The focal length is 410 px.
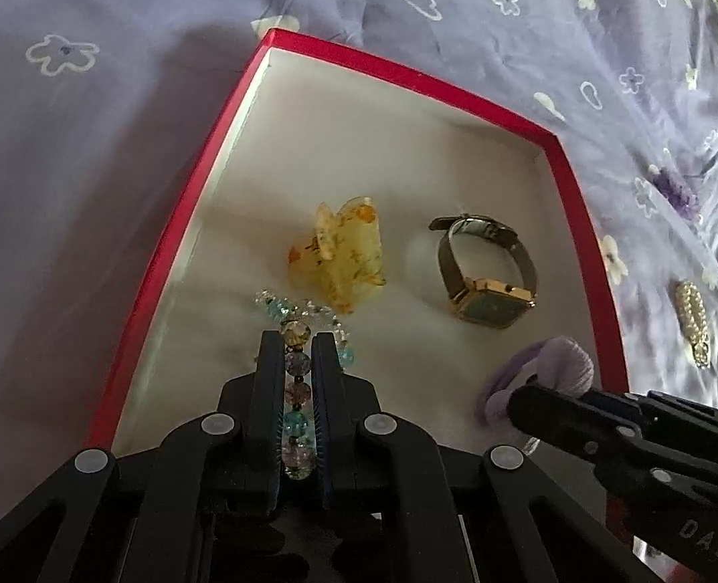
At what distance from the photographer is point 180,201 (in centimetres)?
13.2

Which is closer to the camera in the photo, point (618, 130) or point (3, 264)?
point (3, 264)

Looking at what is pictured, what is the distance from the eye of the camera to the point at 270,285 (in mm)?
160

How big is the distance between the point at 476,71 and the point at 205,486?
32.6 centimetres

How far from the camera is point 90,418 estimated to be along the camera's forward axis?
0.344ft

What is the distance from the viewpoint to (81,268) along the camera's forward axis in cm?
12.1

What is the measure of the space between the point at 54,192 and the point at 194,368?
8.9 centimetres

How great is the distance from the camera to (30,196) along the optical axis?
11.9cm

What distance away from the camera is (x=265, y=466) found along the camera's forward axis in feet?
0.241

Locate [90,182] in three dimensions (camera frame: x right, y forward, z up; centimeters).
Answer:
(-10.6, 13.4, 4.1)

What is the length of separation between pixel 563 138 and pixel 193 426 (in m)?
0.344

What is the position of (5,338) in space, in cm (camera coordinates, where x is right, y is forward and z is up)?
(-11.3, 9.8, -2.0)

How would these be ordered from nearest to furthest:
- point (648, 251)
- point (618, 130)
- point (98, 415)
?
point (98, 415), point (648, 251), point (618, 130)

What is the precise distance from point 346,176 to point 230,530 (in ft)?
0.542

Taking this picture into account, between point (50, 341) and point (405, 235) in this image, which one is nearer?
point (50, 341)

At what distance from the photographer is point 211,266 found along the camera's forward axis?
15.3 cm

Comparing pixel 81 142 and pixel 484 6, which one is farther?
pixel 484 6

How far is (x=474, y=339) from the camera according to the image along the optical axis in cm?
18.4

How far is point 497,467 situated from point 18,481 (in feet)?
0.427

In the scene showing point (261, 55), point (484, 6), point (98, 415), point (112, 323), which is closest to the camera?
point (98, 415)

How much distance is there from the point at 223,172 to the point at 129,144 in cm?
4.5

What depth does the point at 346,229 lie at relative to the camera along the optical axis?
0.158m

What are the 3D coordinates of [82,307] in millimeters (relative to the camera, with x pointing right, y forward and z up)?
(-92, 117, -8)
